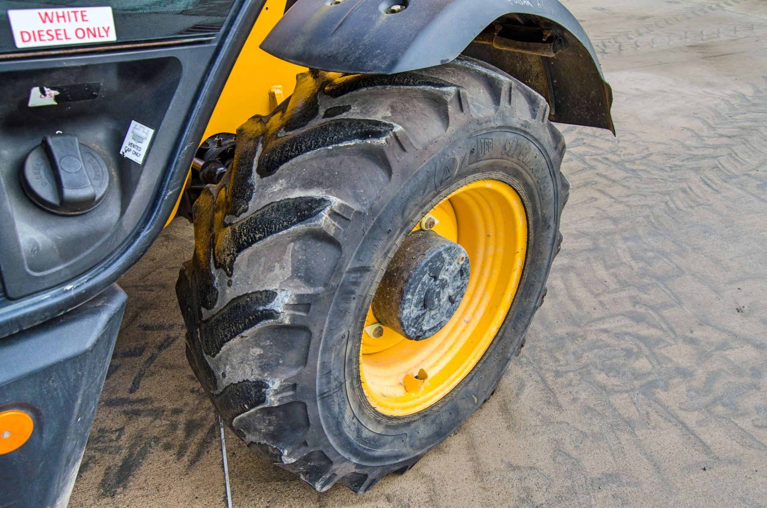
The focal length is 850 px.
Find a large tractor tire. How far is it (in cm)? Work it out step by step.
Location: (374, 263)
Edge pixels: (257, 453), (496, 70)
Apparent size = sqrt((496 - 257)^2 + (453 - 70)^2) = 451 px
True size: about 83.1 cm
Distance = focal length * true size / apparent size = 850 * 83.1 / 451 = 156.6 cm
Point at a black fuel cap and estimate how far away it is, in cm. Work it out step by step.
Location: (64, 176)
Edge pixels: (25, 160), (106, 192)
Apparent size = sqrt((106 - 25)^2 + (192 - 160)^2) = 87 px
True size: about 12.6 cm
Distance = focal length * true size / apparent size = 850 * 12.6 / 87 = 123.1 cm
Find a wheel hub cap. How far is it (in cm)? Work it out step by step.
Location: (422, 285)
Edge pixels: (396, 331), (448, 239)
Apparent size = sqrt((448 - 396)^2 + (331 - 239)^2) = 106 px
True size: about 21.2 cm
Distance = focal length * true size / apparent size = 850 * 21.2 / 106 = 170.0 cm
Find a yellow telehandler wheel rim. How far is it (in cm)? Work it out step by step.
Location: (475, 315)
Edge pixels: (390, 414), (514, 191)
Apparent size = sqrt((514 - 390)^2 + (414 - 191)^2) = 255 px
True size: about 58.7 cm
Distance = focal length * true size / apparent size = 850 * 58.7 / 255 = 195.7 cm
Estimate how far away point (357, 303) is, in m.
1.50
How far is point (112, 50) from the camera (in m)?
1.24
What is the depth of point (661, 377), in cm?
222.5
